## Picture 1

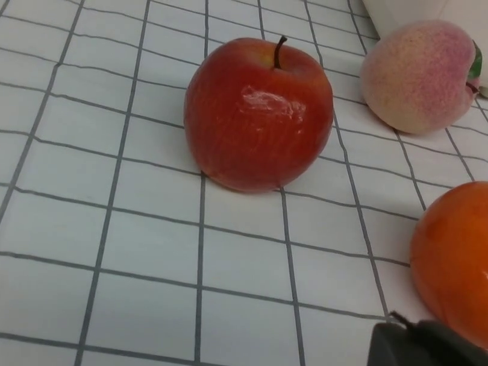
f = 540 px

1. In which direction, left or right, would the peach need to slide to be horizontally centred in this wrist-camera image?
Left.
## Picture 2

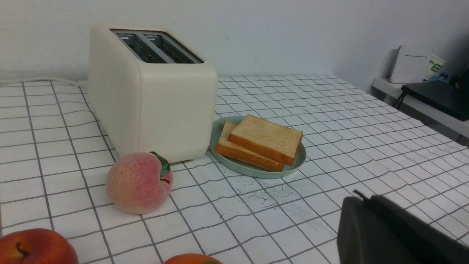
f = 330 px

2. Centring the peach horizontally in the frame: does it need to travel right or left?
Right.
